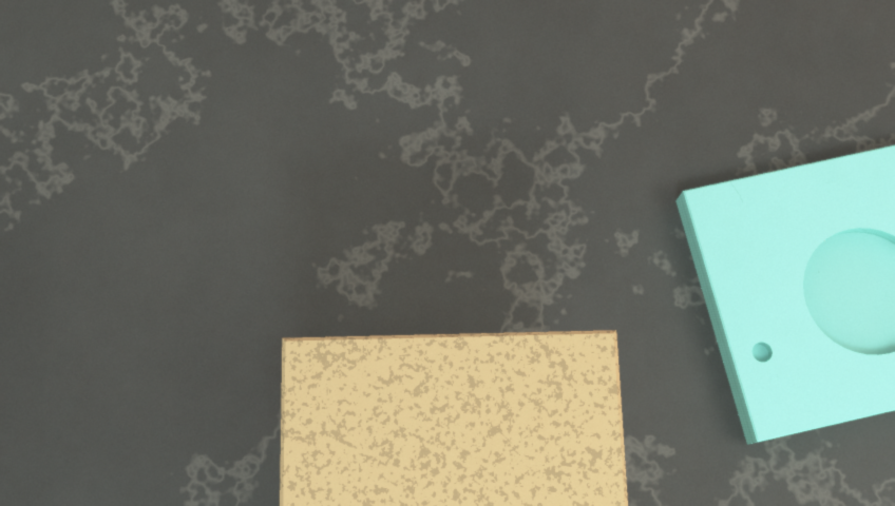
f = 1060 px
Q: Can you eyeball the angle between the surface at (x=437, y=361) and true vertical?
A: 90°.
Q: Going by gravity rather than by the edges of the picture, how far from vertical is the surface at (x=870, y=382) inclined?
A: 90°.
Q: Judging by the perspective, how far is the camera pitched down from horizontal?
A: 75°.
